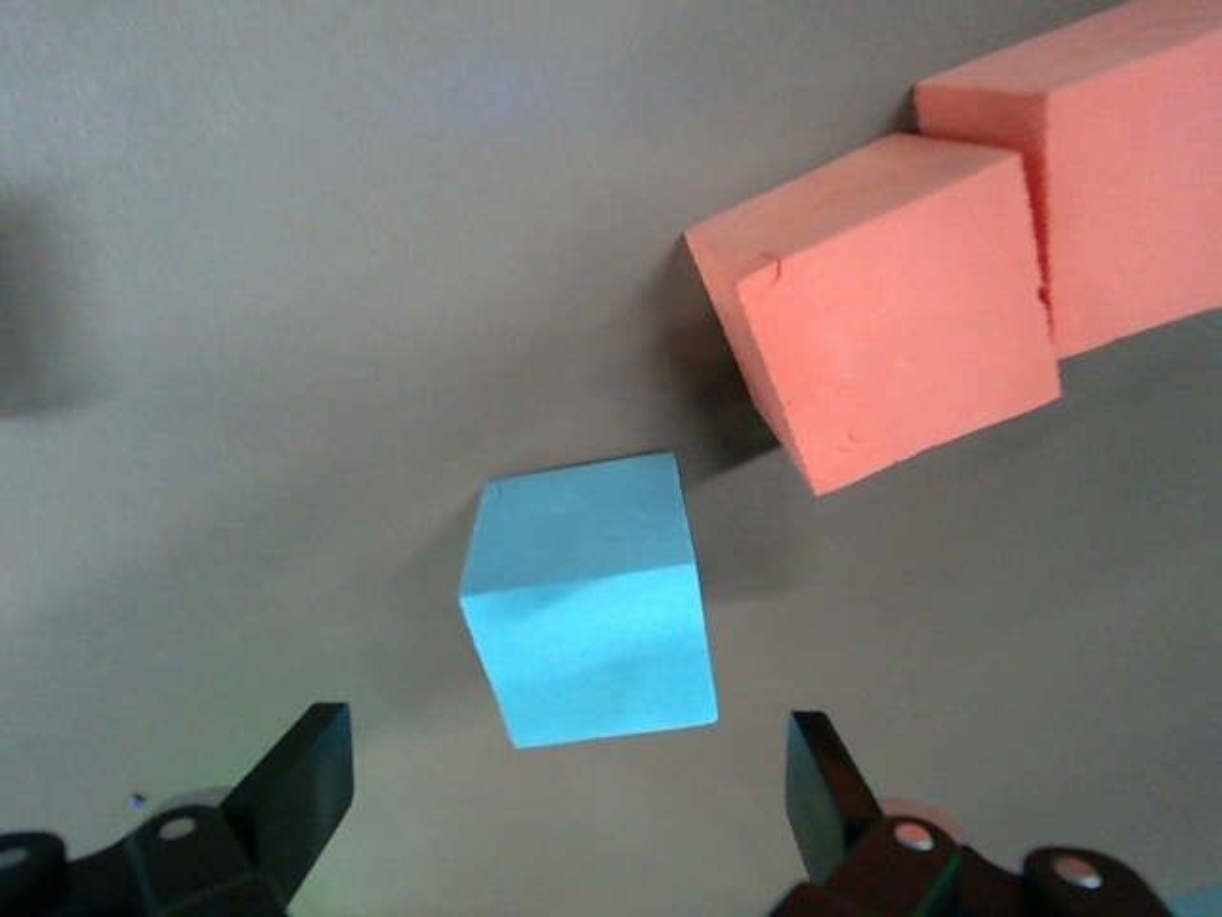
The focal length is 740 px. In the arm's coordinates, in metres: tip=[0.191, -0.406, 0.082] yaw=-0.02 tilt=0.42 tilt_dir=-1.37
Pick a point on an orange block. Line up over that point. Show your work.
Orange block: at (871, 285)
Going straight down, the gripper lands at: (564, 642)
Offset right in the image ≈ 0.069 m
Offset up in the image ≈ 0.091 m
Image right, in the arm's axes = (cos(yaw), sin(yaw)) = (cos(-0.02), sin(-0.02)) = (1.000, -0.020)
Image up, in the arm's axes = (-sin(yaw), cos(yaw)) = (0.020, 1.000)
Move = offset right × image right + offset up × image up = 0.069 × (1.000, -0.020) + 0.091 × (0.020, 1.000) = (0.071, 0.090) m
Target = tip + move = (0.191, -0.406) + (0.071, 0.090) = (0.262, -0.316) m
Length of the move = √(0.071² + 0.090²) = 0.115 m
Lined up before moving (within 0.02 m)? 0.115 ≥ 0.02, so no
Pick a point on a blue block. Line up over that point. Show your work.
Blue block: at (579, 600)
Going straight down, the gripper lands at: (564, 642)
Offset right in the image ≈ 0.005 m
Offset up in the image ≈ 0.014 m
Image right, in the arm's axes = (cos(yaw), sin(yaw)) = (cos(-0.02), sin(-0.02)) = (1.000, -0.020)
Image up, in the arm's axes = (-sin(yaw), cos(yaw)) = (0.020, 1.000)
Move = offset right × image right + offset up × image up = 0.005 × (1.000, -0.020) + 0.014 × (0.020, 1.000) = (0.005, 0.014) m
Target = tip + move = (0.191, -0.406) + (0.005, 0.014) = (0.196, -0.392) m
Length of the move = √(0.005² + 0.014²) = 0.015 m
Lined up before moving (within 0.02 m)? 0.015 < 0.02, so yes
